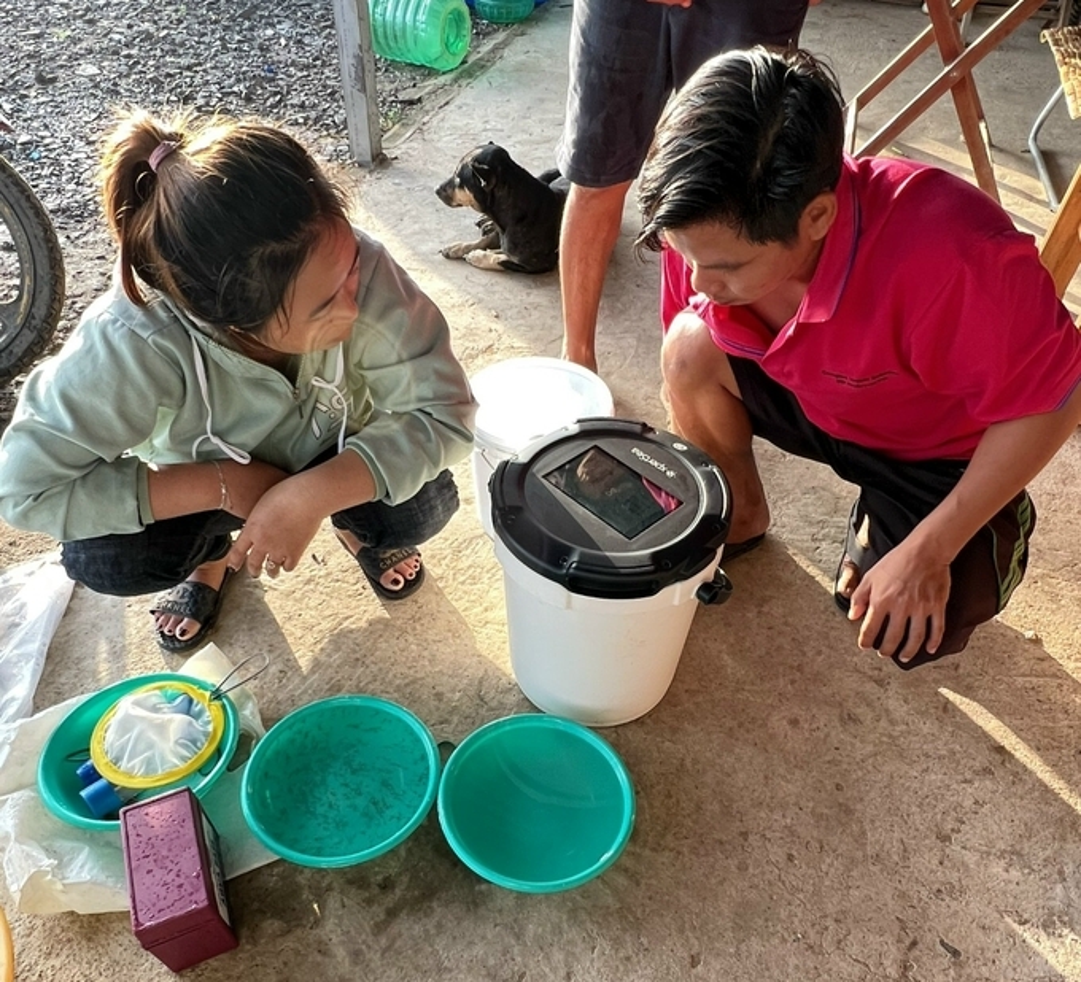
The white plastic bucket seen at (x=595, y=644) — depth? 2091 mm
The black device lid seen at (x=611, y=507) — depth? 2001 mm
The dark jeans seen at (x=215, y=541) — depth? 2357 mm
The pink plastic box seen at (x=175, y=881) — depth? 1953 mm
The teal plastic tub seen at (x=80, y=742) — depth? 2190 mm
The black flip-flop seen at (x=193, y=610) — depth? 2414 mm
